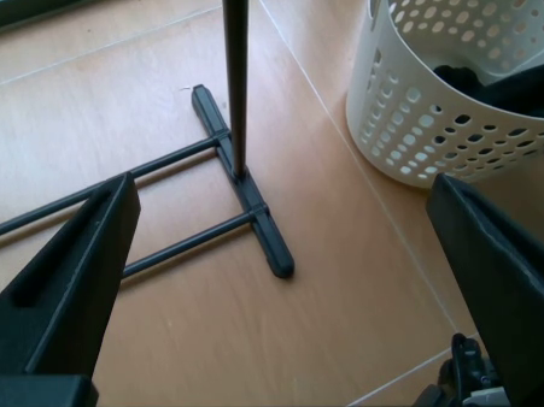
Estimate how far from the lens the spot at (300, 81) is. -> 884 mm
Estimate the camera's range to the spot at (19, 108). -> 807 mm
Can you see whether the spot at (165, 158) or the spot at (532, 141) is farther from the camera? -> the spot at (165, 158)
